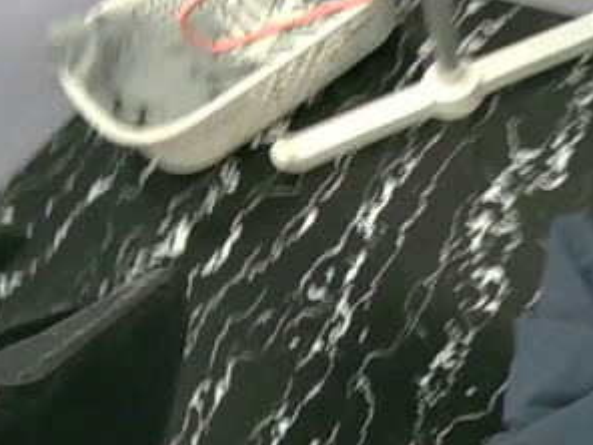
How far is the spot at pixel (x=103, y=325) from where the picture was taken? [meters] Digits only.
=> 0.117
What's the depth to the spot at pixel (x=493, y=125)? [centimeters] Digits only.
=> 73.2
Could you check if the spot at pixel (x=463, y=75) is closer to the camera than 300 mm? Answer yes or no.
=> no
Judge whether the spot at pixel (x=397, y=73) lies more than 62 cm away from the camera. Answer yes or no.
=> yes
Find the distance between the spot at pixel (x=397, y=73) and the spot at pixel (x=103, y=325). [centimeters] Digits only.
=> 72.6
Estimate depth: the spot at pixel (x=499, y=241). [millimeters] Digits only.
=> 660
